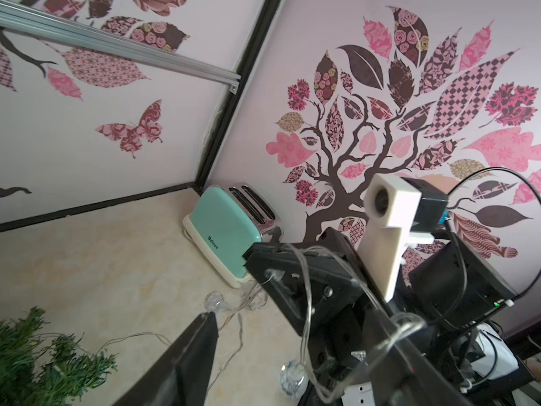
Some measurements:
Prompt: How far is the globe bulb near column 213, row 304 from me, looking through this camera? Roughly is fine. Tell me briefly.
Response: Estimated at 0.60m.

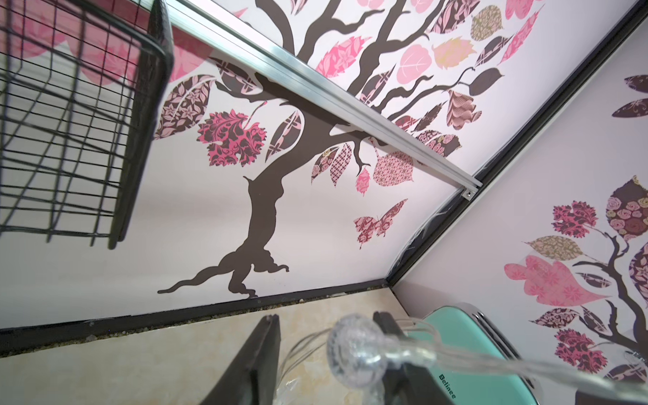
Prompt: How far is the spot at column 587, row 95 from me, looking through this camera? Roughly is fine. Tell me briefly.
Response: Estimated at 0.61m.

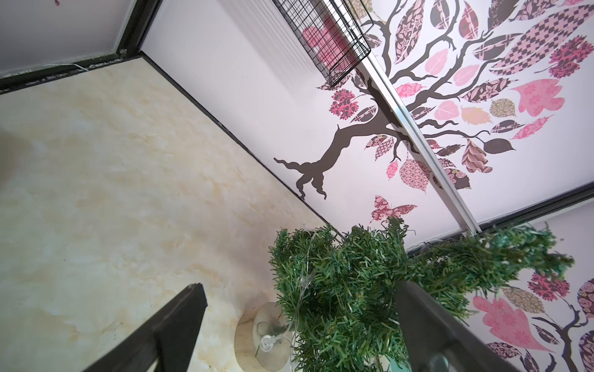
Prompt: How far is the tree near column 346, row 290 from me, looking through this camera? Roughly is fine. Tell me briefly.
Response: Estimated at 0.23m.

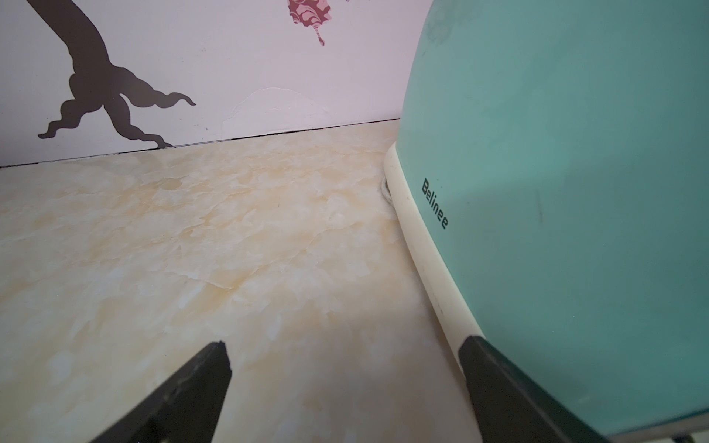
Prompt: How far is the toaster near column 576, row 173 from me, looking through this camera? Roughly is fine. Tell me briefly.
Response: Estimated at 0.09m.

